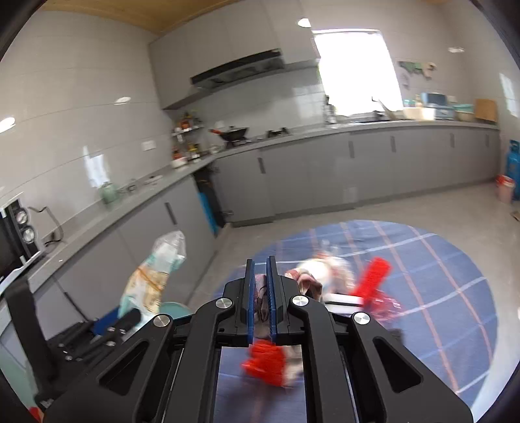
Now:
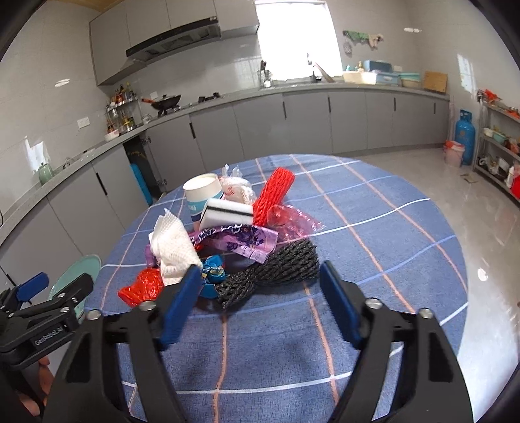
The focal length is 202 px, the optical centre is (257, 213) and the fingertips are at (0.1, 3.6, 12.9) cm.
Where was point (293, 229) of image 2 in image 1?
[383, 310]
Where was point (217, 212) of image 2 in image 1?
[336, 306]
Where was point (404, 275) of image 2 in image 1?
[454, 351]
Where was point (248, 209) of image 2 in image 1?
[356, 300]
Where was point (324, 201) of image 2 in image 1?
[406, 280]
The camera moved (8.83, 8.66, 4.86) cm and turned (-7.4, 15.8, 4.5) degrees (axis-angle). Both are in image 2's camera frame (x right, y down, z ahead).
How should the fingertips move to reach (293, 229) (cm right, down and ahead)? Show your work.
Same point in image 1: (383, 310)
Lens distortion: too large to triangulate
Estimated depth: about 23.9 cm
Right of the camera = (x - centre x) * depth / focal length = (293 - 257) * 23.9 / 202 = 4.3 cm
Down from the camera = (y - centre y) * depth / focal length = (229 - 213) * 23.9 / 202 = 1.9 cm
From the fingertips = (right, down, depth) - fingertips = (4.3, 1.9, 23.9) - (0.1, 3.6, 12.9) = (4.2, -1.7, 11.0) cm
Between the fingers? no
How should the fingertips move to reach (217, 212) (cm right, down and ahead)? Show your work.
Same point in image 1: (336, 306)
Lens distortion: too large to triangulate
Estimated depth: about 22.2 cm
Right of the camera = (x - centre x) * depth / focal length = (217 - 257) * 22.2 / 202 = -4.4 cm
Down from the camera = (y - centre y) * depth / focal length = (212 - 213) * 22.2 / 202 = -0.1 cm
From the fingertips = (right, down, depth) - fingertips = (-4.4, -0.1, 22.2) - (0.1, 3.6, 12.9) = (-4.5, -3.7, 9.3) cm
Between the fingers? no
